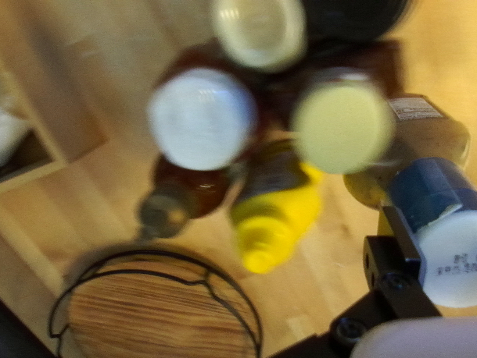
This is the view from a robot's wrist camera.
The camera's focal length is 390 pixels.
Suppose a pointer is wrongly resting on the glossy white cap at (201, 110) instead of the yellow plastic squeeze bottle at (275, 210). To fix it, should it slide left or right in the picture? Right.
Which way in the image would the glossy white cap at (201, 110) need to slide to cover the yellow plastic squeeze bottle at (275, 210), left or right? Right.
